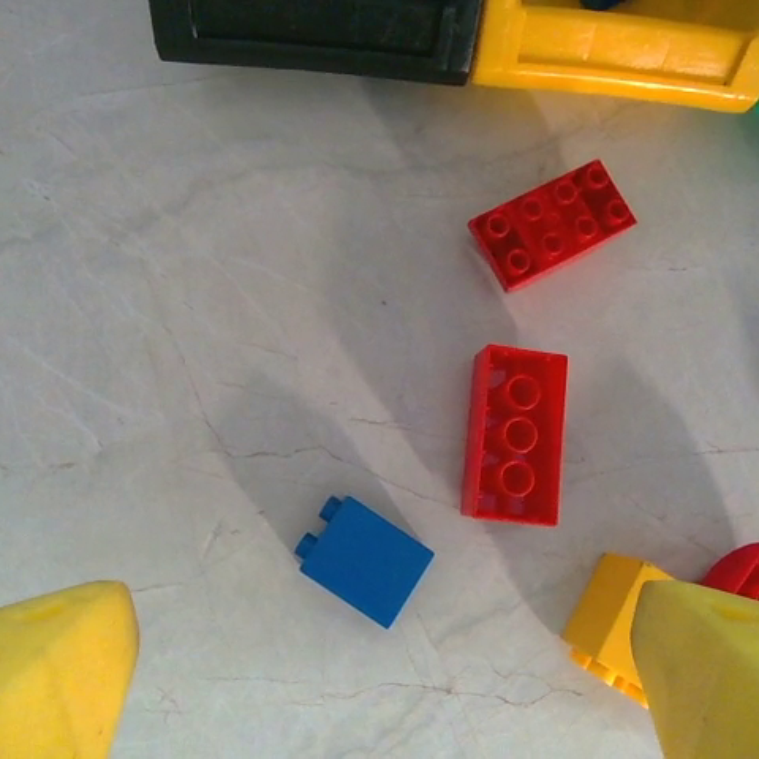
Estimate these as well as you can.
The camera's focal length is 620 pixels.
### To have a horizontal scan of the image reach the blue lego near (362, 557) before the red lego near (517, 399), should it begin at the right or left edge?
left

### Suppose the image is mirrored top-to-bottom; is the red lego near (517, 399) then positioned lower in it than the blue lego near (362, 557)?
yes

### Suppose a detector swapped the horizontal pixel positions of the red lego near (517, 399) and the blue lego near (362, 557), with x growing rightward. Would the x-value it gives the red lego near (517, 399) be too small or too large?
too small

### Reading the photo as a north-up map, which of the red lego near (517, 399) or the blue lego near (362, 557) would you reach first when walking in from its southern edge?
the blue lego

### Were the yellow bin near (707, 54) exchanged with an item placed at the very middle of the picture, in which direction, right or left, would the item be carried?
right

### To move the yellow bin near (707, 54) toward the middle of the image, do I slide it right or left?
left

